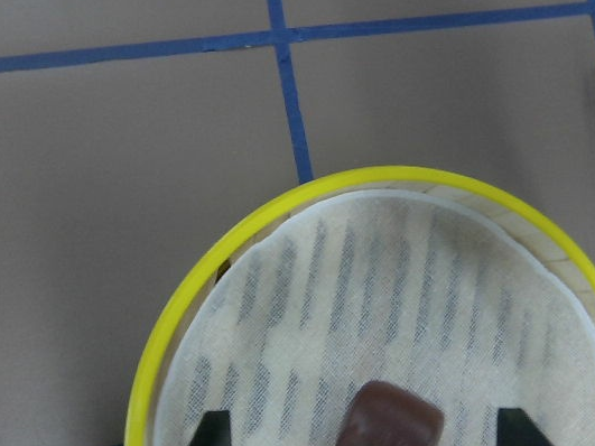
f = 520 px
Weighing the point at <542, 418> against the point at <61, 252> for camera distance, the nearer is the point at <542, 418>.
Of the two, the point at <331, 349> and the point at <132, 284>, the farther is the point at <132, 284>.
The point at <542, 418> and the point at <331, 349> are eleven centimetres apart.
Judging by eye, the point at <388, 71> is thirty-six centimetres from the camera.
The camera sees the point at <540, 3> at a depth of thirty-eight centimetres.
